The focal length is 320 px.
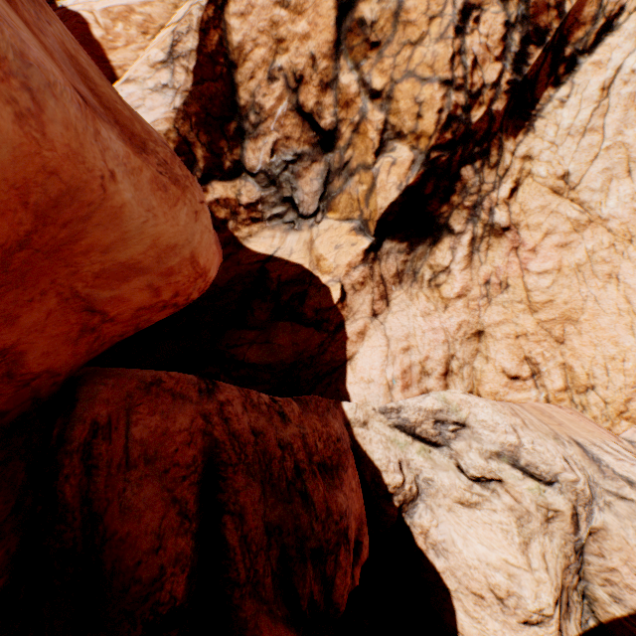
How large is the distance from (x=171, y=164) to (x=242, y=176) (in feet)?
34.3

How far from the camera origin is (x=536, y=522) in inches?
320

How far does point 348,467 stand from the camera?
7477mm

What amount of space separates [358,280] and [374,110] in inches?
259

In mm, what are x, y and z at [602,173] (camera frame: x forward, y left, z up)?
(12875, -11527, 5854)

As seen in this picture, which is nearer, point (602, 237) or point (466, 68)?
point (466, 68)

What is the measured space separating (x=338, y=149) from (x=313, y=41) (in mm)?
4046

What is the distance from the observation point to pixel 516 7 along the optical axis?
36.6 feet

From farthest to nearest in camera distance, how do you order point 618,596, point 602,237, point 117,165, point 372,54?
1. point 602,237
2. point 372,54
3. point 618,596
4. point 117,165

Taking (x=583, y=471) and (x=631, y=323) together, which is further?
(x=631, y=323)

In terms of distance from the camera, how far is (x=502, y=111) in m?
12.0

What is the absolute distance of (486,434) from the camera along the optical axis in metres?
9.14

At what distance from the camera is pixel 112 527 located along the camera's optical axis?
4434 millimetres

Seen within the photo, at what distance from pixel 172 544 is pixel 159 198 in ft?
17.0

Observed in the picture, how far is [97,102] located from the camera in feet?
13.3

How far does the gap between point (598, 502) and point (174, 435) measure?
34.5 ft

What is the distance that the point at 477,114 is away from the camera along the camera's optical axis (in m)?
11.5

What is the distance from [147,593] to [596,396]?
603 inches

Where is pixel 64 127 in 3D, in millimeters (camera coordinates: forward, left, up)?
(2859, 2283, 1711)

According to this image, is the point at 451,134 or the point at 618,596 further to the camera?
the point at 451,134

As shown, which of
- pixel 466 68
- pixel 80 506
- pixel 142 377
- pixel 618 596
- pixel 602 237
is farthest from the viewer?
pixel 602 237

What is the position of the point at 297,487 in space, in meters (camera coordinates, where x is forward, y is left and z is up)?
(6.30, 0.40, -3.36)

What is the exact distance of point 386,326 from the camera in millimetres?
12594
